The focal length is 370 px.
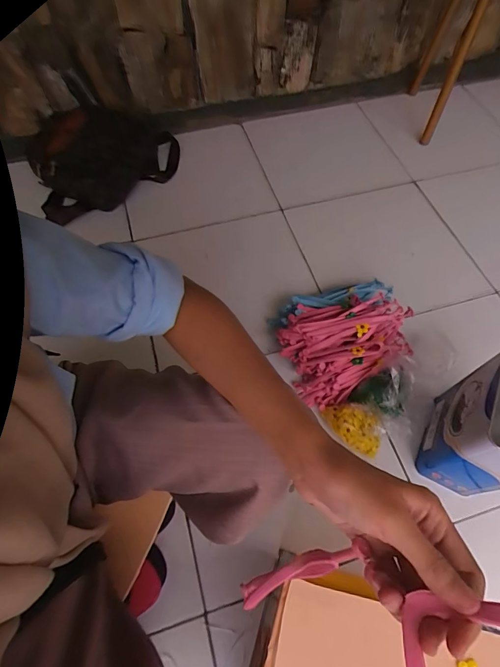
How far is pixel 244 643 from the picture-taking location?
21.68 inches

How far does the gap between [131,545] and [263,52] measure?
115.1cm

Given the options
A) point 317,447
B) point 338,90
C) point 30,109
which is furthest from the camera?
point 338,90

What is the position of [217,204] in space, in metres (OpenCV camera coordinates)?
(-0.084, -0.331, 0.951)

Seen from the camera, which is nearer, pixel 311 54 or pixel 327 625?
pixel 327 625

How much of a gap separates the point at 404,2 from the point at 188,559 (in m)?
1.374

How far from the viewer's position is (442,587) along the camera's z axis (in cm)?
19.6

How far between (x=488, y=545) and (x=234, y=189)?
99.2 centimetres

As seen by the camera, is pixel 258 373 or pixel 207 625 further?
pixel 207 625

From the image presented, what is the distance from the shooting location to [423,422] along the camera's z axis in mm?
677

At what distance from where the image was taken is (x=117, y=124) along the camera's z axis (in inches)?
36.18

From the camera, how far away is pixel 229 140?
107.0cm

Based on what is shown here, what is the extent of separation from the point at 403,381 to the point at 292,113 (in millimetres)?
868

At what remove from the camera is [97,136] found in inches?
35.72

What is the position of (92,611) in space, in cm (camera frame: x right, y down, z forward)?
(-15.9, 28.0, 37.5)

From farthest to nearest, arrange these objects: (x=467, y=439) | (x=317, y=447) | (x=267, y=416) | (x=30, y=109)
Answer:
1. (x=30, y=109)
2. (x=467, y=439)
3. (x=267, y=416)
4. (x=317, y=447)

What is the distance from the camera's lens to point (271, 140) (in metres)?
1.110

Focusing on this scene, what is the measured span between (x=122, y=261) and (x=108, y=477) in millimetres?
267

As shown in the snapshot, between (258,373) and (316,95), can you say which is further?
(316,95)

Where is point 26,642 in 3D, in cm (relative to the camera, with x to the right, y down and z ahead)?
(-20.4, 28.1, 33.8)

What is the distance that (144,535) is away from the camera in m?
0.527

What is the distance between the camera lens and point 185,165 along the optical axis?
1.015m

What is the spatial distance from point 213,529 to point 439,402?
0.505 metres
